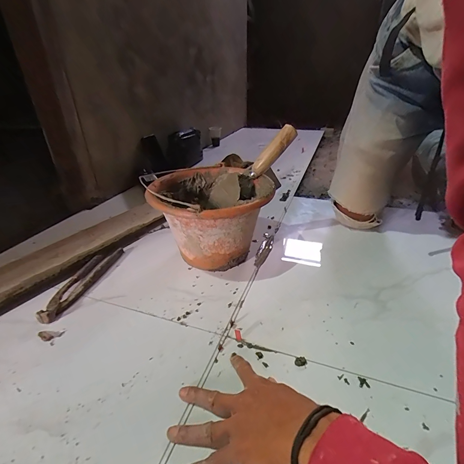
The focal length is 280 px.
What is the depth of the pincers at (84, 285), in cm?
57.4
